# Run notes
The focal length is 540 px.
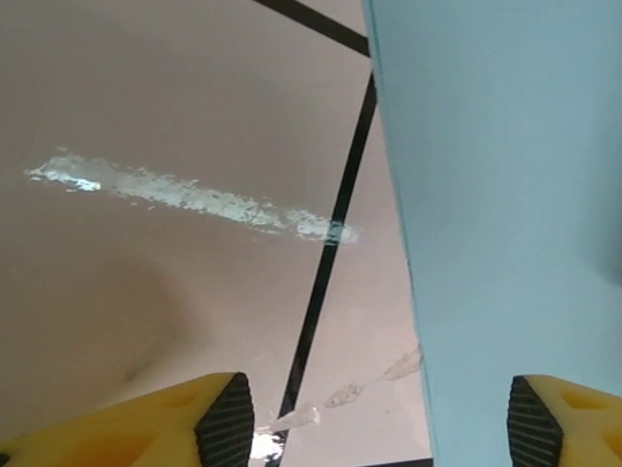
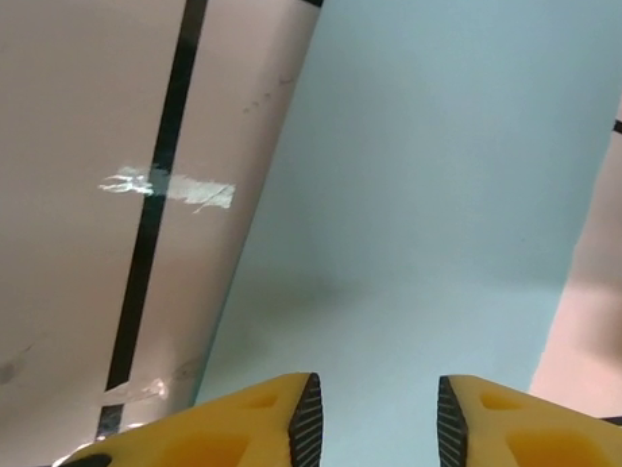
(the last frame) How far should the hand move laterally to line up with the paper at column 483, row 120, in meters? Right by 0.027 m
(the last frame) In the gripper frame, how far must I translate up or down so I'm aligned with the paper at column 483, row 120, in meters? Up by 0.030 m
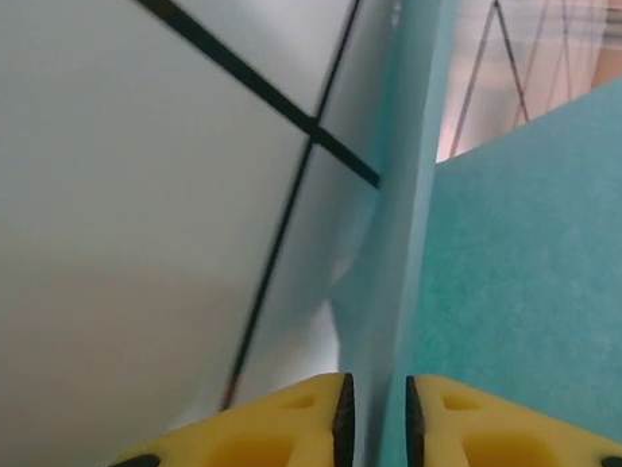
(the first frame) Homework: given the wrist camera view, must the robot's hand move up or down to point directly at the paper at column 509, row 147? Up
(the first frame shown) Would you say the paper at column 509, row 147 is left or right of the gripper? Right
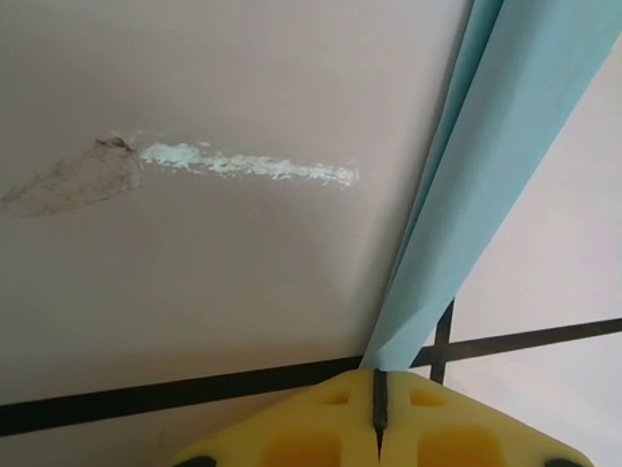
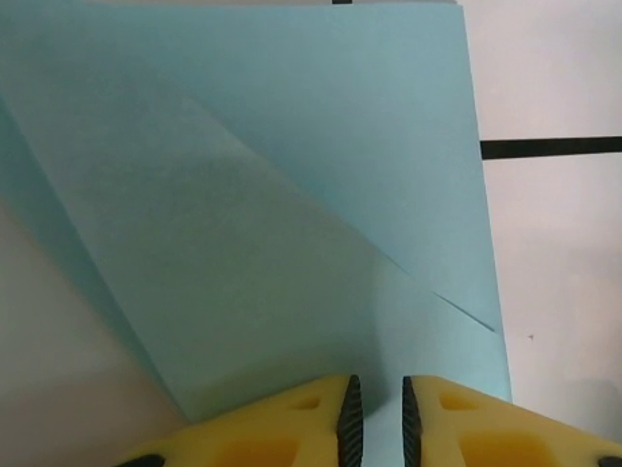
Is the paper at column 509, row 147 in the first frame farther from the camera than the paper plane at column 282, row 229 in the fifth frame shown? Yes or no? Yes
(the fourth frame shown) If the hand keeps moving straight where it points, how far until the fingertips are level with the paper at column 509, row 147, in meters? About 0.031 m
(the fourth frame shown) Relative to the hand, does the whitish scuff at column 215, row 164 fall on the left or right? Left
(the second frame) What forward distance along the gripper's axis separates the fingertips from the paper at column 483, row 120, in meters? About 0.067 m
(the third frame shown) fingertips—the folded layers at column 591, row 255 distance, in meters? About 0.093 m
